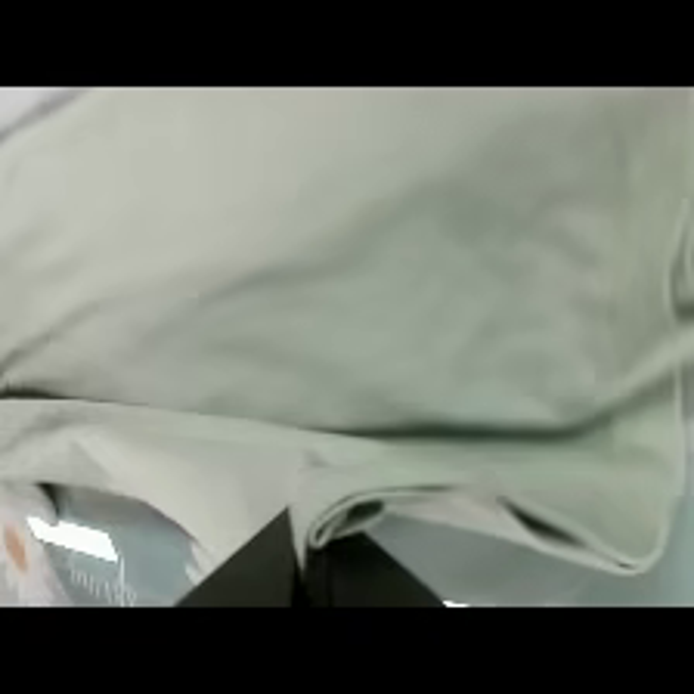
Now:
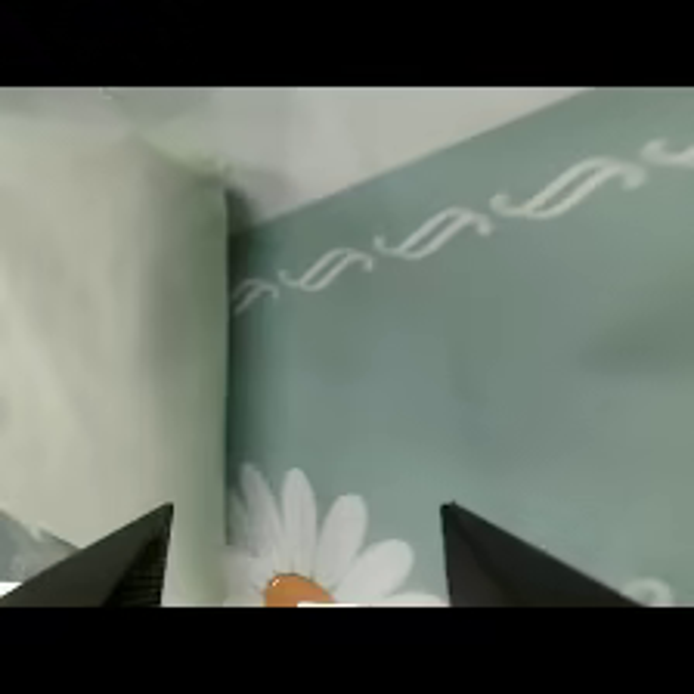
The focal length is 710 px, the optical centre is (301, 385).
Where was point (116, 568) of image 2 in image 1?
on the gripper
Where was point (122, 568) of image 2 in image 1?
on the gripper
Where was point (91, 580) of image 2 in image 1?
on the gripper
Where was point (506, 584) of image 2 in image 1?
on the gripper
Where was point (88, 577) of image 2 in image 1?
on the gripper
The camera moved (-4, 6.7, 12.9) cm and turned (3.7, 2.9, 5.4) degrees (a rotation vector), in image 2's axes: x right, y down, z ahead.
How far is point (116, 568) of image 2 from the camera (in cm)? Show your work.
In image 1: it moves with the camera, so can't triangulate
Depth by eye ≈ 14.9 cm
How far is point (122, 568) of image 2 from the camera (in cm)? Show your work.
In image 1: it moves with the camera, so can't triangulate
Depth by eye ≈ 15.1 cm
